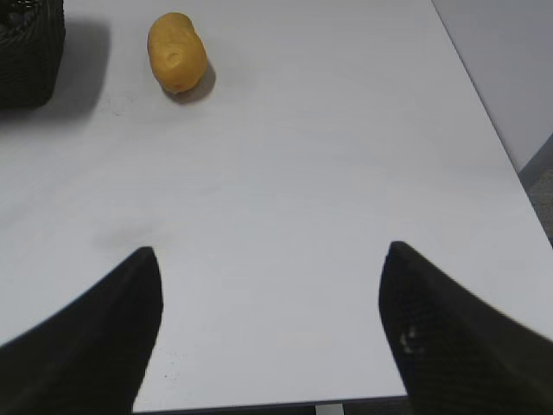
What is the distance between the camera and pixel x=435, y=369, in cm?

8.9

How far off is pixel x=400, y=89 from whoever took this picture, in cm?

48.9

I'm wondering how far pixel x=435, y=369 is from pixel x=85, y=74. Use cm.

50.3

Seen from the camera, which is farther off, pixel x=314, y=106 or pixel x=122, y=178?

pixel x=314, y=106

What's the z-distance of pixel x=256, y=142 from the camera, in cm?

43.8

Tell me the distance between the camera and pixel x=319, y=172. Use cm.

41.8

Find the depth of pixel x=85, y=74. Use cm.

48.9

